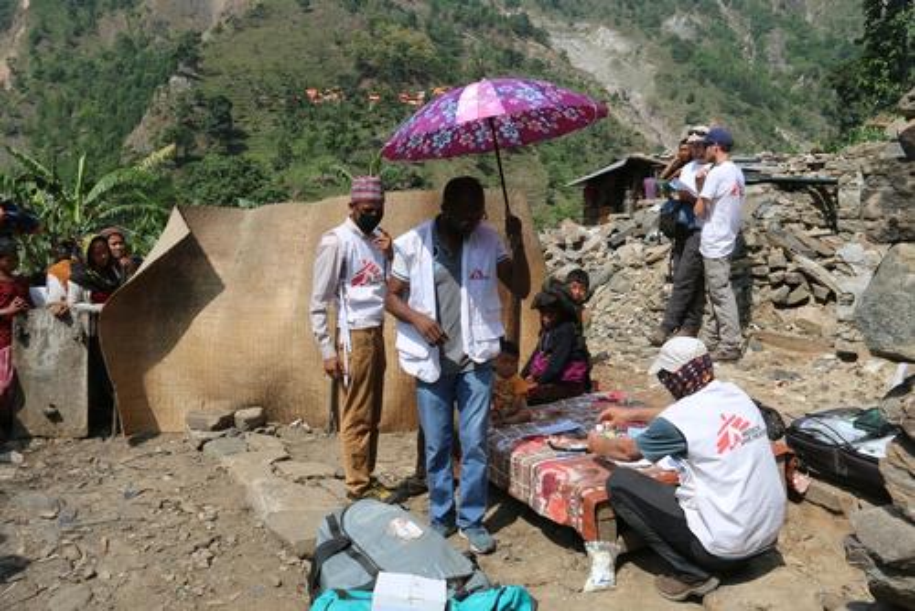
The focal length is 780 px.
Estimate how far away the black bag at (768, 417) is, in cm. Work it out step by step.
Endpoints: (755, 398), (774, 441)
Real size ≈ 26.6 cm
Size in the image = sqrt((774 - 755)^2 + (441 - 398)^2) = 47 px
Distance from the camera = focal length * real size / size in the image = 780 * 26.6 / 47 = 441.4 cm
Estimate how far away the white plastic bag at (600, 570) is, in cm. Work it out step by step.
Endpoints: (601, 541), (597, 591)
Real size ≈ 22.9 cm
Size in the image = sqrt((601 - 597)^2 + (591 - 541)^2) = 50 px
Distance from the camera = focal length * real size / size in the image = 780 * 22.9 / 50 = 357.2 cm
